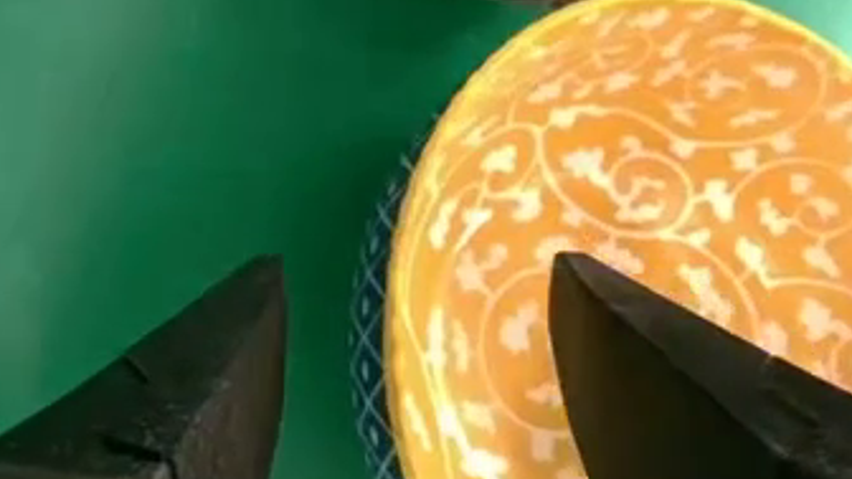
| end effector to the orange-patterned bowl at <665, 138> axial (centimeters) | 5.2 |
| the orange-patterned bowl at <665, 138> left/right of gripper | right |
